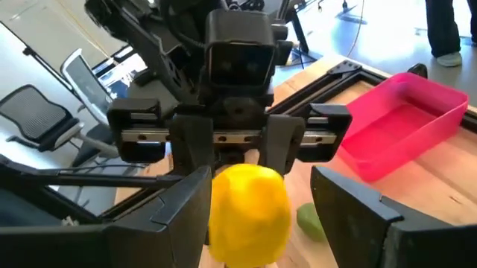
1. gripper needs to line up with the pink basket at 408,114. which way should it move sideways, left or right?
right
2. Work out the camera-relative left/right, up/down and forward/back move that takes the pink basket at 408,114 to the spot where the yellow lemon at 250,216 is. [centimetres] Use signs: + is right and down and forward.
-30.1, +7.4, -33.4
